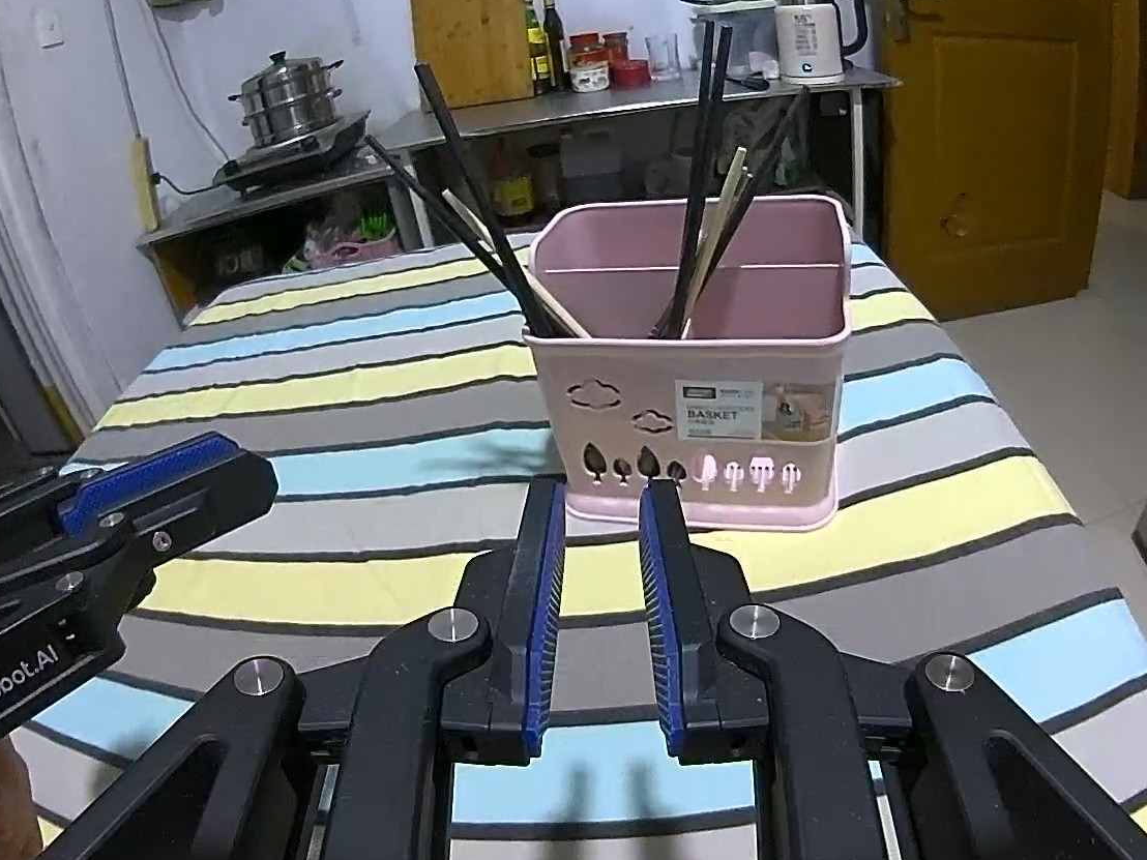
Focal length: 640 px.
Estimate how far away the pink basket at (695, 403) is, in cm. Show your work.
Real size: about 13.6 cm
Opposite edges: (533, 354), (842, 364)
Size in pixels = sqrt((842 - 533)^2 + (364 - 354)^2) = 309 px
Depth = focal length * real size / size in pixels = 640 * 13.6 / 309 = 28.2 cm
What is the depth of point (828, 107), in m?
1.574
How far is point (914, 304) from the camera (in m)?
0.452
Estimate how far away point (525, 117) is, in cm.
131.1
